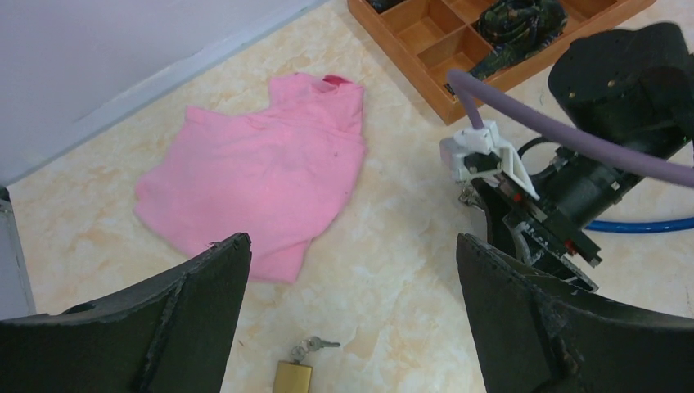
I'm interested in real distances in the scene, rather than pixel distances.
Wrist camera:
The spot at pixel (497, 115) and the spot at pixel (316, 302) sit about 325 mm from each other.
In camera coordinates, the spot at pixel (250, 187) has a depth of 420 mm.
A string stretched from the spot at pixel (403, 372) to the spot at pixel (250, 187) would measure 266 mm.
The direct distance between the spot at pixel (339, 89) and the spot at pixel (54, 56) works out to 369 mm.
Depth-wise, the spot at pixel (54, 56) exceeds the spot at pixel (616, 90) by 234 mm.
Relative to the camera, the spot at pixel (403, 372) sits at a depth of 362 mm.
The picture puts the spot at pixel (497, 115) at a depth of 454 mm.
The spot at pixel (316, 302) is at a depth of 398 mm.
